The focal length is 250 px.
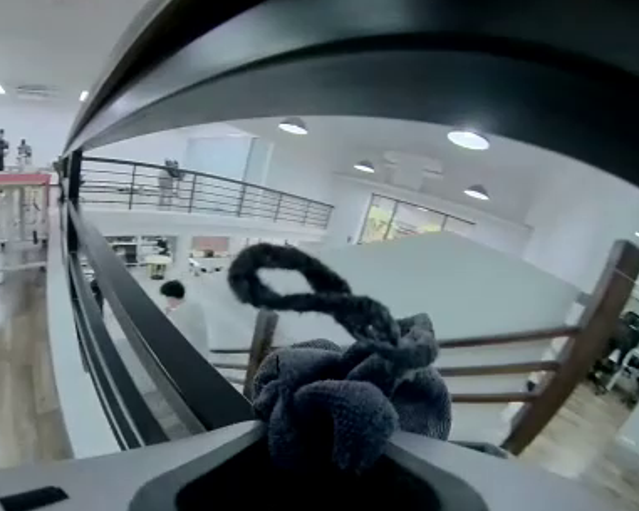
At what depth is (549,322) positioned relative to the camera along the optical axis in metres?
1.002

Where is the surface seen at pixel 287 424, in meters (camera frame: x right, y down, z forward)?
(-0.012, 0.063, 0.081)

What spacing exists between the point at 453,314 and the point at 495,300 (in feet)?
0.792

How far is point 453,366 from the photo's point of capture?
1.261 meters

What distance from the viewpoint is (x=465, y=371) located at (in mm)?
1214

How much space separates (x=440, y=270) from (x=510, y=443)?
107.3 cm

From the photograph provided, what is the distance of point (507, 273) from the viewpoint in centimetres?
116.4

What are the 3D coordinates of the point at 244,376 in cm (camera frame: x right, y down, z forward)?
(-78.6, 121.7, 233.2)

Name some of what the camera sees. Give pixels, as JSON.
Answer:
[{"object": "rail", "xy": [163, 330]}, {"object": "bunched cloth", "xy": [346, 376]}]

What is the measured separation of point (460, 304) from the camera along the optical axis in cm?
128.8

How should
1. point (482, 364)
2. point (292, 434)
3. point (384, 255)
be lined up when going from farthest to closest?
1. point (384, 255)
2. point (482, 364)
3. point (292, 434)

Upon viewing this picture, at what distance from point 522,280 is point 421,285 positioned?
557 millimetres

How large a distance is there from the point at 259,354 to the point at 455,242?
6.022 feet

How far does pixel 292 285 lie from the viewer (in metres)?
2.041

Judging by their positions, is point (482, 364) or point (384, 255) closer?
point (482, 364)

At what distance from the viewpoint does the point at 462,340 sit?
123.6 cm

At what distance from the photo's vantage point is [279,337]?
213.1 cm
